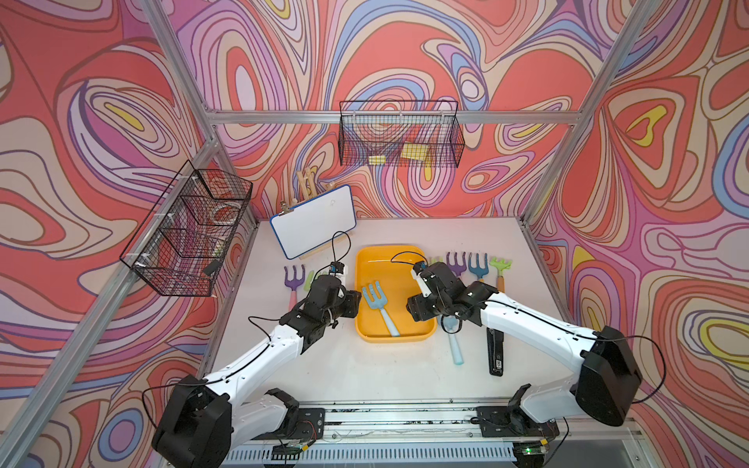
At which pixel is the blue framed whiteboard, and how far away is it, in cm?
(295, 229), 92.8 cm
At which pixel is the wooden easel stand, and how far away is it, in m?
(306, 187), 0.928 m
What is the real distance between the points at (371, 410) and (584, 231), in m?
0.86
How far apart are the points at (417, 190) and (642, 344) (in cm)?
82.3
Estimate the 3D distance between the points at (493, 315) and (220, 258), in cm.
68.2
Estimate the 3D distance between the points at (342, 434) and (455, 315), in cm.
44.6
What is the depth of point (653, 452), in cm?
70.7
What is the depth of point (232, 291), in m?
1.07
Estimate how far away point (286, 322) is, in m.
0.60
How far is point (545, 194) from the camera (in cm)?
113.5
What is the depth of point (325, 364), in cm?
86.7
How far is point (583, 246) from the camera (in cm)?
91.8
